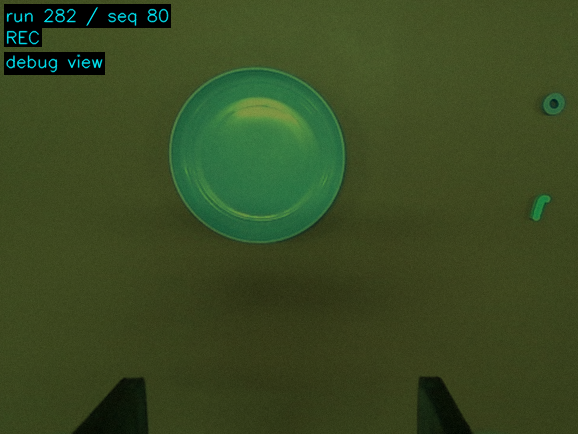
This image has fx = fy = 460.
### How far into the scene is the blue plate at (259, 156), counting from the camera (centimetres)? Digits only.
53.6

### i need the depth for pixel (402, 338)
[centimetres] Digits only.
58.1

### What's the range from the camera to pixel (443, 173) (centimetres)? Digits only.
53.9

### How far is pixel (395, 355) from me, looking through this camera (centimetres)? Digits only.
58.6

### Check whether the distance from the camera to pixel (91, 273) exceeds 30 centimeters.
yep

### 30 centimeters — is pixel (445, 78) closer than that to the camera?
nope

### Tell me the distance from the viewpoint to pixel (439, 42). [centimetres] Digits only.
51.0

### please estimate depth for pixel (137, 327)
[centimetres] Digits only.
59.0

